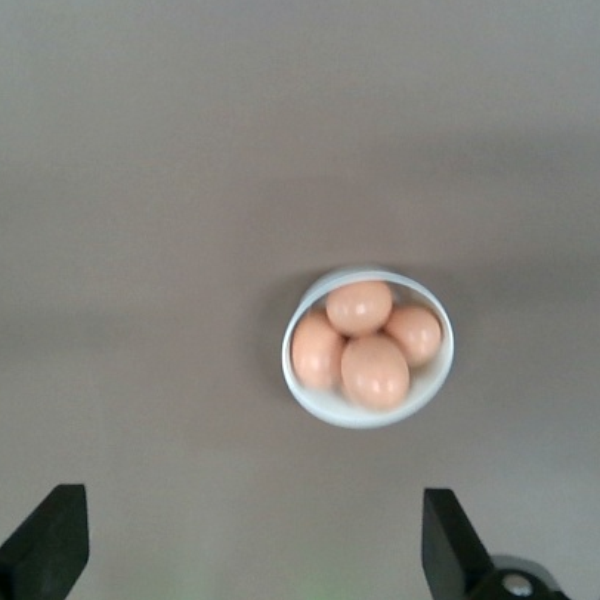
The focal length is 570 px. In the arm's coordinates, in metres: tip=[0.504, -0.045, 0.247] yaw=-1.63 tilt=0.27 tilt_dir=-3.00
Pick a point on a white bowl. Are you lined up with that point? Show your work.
White bowl: at (343, 414)
Spot straight below the gripper: (257, 242)
Error right in the image ≈ 0.057 m
Error up in the image ≈ -0.119 m
Image right, in the arm's axes = (cos(yaw), sin(yaw)) = (cos(-1.63), sin(-1.63)) = (-0.059, -0.998)
Image up, in the arm's axes = (-sin(yaw), cos(yaw)) = (0.998, -0.059)
Move = error right * image right + error up * image up = 0.057 * (-0.059, -0.998) + (-0.119) * (0.998, -0.059) = (-0.122, -0.050) m
Target = tip + move = (0.504, -0.045) + (-0.122, -0.050) = (0.382, -0.095) m
Length of the move = sqrt((-0.122)^2 + (-0.050)^2) = 0.132 m
Lined up (within 0.02 m)? 0.132 >= 0.02, so no
